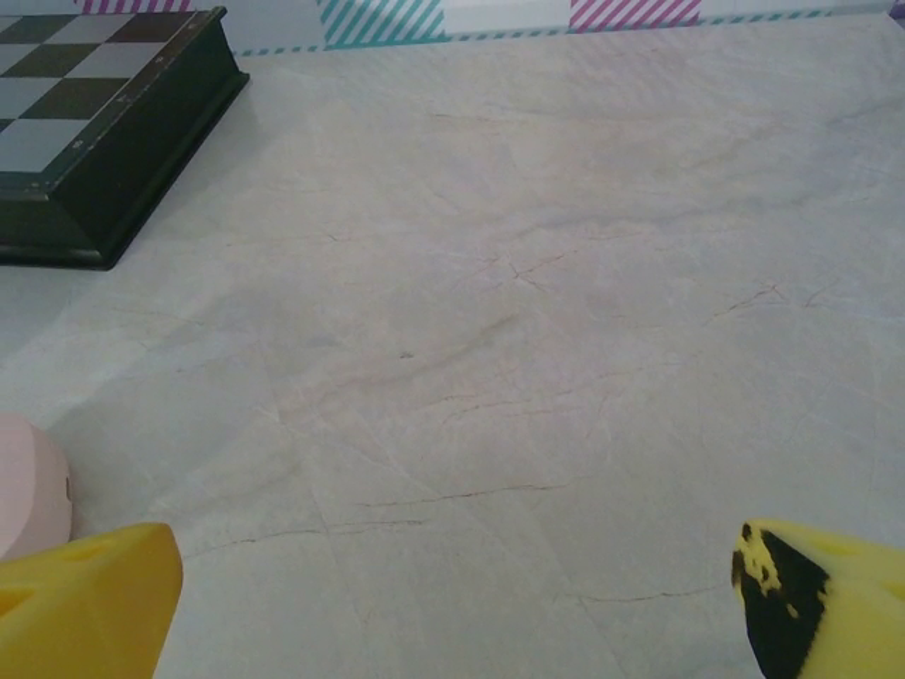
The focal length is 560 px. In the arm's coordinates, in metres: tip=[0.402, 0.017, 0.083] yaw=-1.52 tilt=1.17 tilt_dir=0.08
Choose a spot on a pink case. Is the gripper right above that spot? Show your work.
Pink case: at (36, 508)
Spot straight below the gripper: (471, 647)
Offset right in the picture: about -0.124 m
Offset up in the picture: about 0.032 m
Picture right, in the arm's axes = (cos(yaw), sin(yaw)) = (cos(-1.52), sin(-1.52)) = (0.051, -0.999)
Picture up, in the arm's axes = (-sin(yaw), cos(yaw)) = (0.999, 0.051)
Move = offset right * picture right + offset up * picture up = -0.124 * (0.051, -0.999) + 0.032 * (0.999, 0.051) = (0.026, 0.126) m
New position = tip + move = (0.402, 0.017) + (0.026, 0.126) = (0.428, 0.143) m
Length of the move = sqrt(0.026^2 + 0.126^2) = 0.129 m
Lined up (within 0.02 m)? 0.129 >= 0.02, so no
